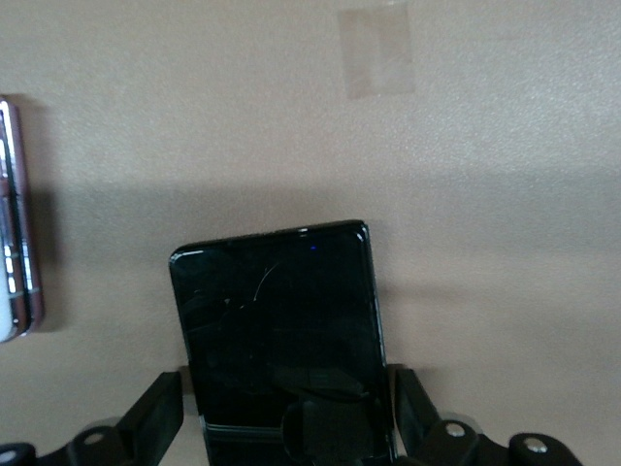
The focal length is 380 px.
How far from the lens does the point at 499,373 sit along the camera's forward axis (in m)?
0.144

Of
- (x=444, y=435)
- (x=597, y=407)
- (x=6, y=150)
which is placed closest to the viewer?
(x=444, y=435)

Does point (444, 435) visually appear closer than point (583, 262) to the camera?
Yes

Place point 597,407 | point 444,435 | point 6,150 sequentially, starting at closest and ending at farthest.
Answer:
point 444,435 < point 6,150 < point 597,407

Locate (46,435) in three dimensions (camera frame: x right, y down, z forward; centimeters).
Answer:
(-10.7, 7.9, 14.9)

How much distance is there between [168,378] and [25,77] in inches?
4.65

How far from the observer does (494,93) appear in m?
0.128

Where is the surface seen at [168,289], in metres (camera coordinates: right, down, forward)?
(-0.054, 0.020, 0.140)

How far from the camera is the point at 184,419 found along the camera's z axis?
149mm

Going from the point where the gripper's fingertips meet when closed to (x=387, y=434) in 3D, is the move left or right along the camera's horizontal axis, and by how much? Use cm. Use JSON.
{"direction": "right", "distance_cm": 3.7}

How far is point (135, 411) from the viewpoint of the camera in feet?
0.393

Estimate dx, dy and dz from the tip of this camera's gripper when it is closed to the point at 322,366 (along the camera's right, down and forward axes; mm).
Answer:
(13, -17, -34)

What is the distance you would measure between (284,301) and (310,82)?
0.248 ft

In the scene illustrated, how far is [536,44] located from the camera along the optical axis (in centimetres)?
12.6

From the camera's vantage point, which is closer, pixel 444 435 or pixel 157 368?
pixel 444 435

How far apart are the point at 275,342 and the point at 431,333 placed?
59 millimetres

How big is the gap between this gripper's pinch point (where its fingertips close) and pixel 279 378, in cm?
3.5

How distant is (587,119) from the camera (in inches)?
5.10

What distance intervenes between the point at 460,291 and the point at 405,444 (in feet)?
0.190

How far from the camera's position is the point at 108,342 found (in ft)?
0.470

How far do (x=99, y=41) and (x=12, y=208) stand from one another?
0.064 metres

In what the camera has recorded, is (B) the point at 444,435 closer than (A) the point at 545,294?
Yes

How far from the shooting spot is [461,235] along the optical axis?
0.447 ft

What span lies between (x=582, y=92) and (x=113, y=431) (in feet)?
0.610

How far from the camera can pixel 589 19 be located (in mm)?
125

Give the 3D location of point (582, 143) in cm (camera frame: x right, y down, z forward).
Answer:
(9.4, -3.3, 13.1)
